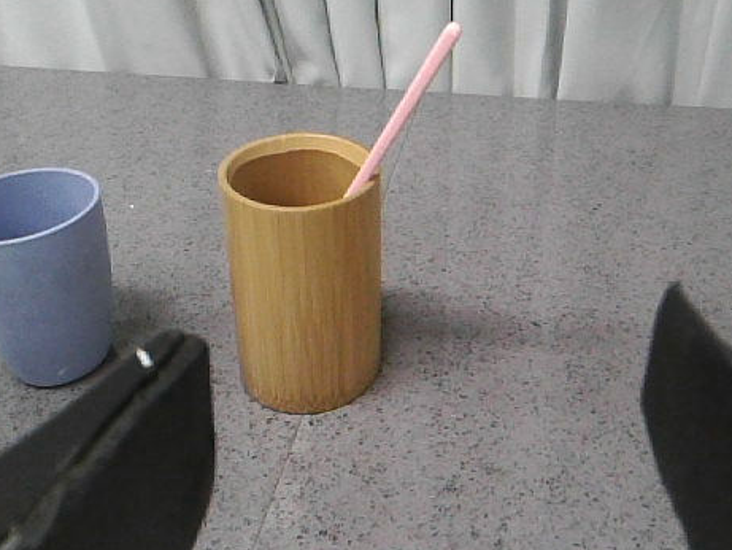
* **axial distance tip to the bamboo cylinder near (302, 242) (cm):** 24
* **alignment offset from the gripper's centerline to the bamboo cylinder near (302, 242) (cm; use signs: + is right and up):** (-5, -9)
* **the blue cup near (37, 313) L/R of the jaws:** left
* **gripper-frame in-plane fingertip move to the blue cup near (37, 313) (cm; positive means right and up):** (-20, -14)
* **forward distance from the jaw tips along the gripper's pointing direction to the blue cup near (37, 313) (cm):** 26
